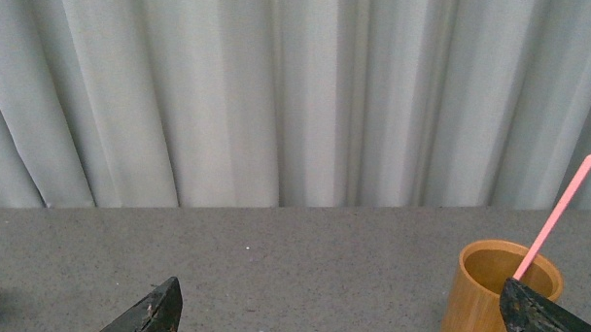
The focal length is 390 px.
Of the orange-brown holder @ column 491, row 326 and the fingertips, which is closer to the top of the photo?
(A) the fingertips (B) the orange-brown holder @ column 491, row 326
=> (A)
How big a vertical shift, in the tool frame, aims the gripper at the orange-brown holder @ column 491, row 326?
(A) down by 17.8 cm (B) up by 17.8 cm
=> (A)
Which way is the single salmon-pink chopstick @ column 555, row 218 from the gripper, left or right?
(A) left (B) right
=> (B)
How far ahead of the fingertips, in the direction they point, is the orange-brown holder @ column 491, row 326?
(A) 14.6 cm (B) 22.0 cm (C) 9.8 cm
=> (A)
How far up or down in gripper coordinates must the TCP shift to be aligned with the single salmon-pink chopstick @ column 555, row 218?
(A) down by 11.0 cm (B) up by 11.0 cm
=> (A)
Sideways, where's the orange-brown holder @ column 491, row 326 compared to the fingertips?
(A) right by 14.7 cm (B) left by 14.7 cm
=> (A)
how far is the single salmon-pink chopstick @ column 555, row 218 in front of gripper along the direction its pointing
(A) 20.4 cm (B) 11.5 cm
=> (A)
